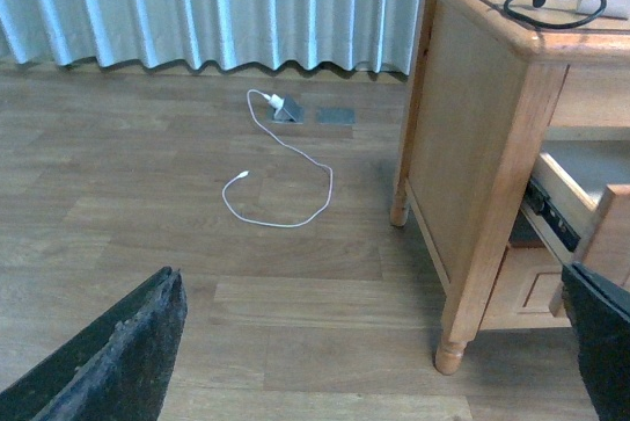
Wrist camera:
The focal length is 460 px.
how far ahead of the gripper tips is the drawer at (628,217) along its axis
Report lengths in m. Along where the gripper points, the separation between its tips and the drawer at (628,217) is 0.233 meters.
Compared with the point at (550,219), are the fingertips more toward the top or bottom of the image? The fingertips are nearer the bottom of the image than the point at (550,219).
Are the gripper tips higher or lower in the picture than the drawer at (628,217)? The gripper tips are lower in the picture.
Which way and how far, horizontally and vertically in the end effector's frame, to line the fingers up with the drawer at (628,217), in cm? To line the gripper up with the drawer at (628,217) in its own frame, it should move 23.9 centimeters right and 13.2 centimeters down.
